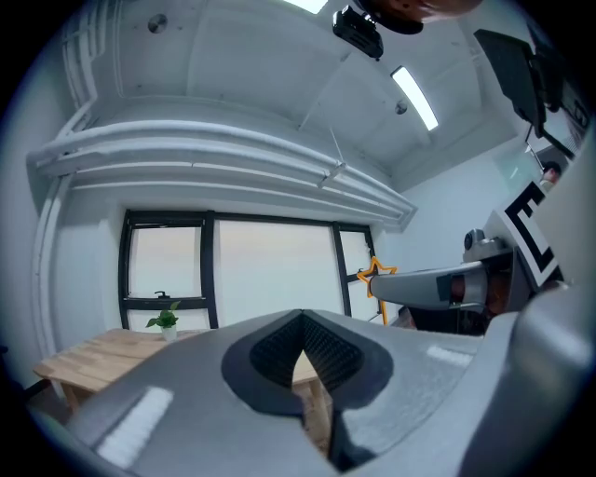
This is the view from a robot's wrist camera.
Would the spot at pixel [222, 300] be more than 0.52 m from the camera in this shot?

Yep

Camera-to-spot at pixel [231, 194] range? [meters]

The depth of the spot at pixel [231, 194] is 1.15 m.

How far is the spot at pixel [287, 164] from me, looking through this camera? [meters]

The spot at pixel [287, 164] is at a depth of 1.10 m.

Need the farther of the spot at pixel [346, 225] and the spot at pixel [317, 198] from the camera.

In this photo, of the spot at pixel [346, 225] and the spot at pixel [317, 198], the more distant one is the spot at pixel [346, 225].

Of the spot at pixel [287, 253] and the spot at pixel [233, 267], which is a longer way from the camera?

From the camera's viewpoint, the farther of the spot at pixel [287, 253] and the spot at pixel [233, 267] is the spot at pixel [287, 253].

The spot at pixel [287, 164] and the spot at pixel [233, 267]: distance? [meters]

The segment joining the spot at pixel [287, 164] and the spot at pixel [233, 267] has a length of 1.08 m.

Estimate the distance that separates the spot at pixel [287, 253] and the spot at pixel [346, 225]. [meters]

Measured point to point, the spot at pixel [287, 253] and the spot at pixel [346, 225] are 1.10 m apart.

